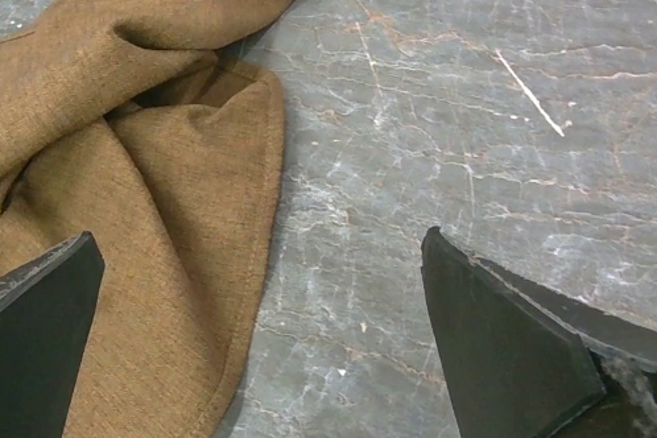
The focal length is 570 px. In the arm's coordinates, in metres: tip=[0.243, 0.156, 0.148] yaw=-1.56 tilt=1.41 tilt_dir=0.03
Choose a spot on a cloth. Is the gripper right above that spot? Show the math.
Cloth: at (91, 127)
Spot straight below the gripper: (293, 365)
Gap right in the picture ≈ -0.098 m
Gap up in the picture ≈ 0.110 m
Picture right, in the arm's axes = (cos(yaw), sin(yaw)) = (cos(-1.56), sin(-1.56)) = (0.011, -1.000)
Picture up, in the arm's axes = (-sin(yaw), cos(yaw)) = (1.000, 0.011)
Move = gap right * picture right + gap up * picture up = -0.098 * (0.011, -1.000) + 0.110 * (1.000, 0.011) = (0.109, 0.099) m
Target = tip + move = (0.243, 0.156) + (0.109, 0.099) = (0.352, 0.255) m
Length of the move = sqrt(0.109^2 + 0.099^2) = 0.147 m
Lined up (within 0.02 m)? 0.147 >= 0.02, so no
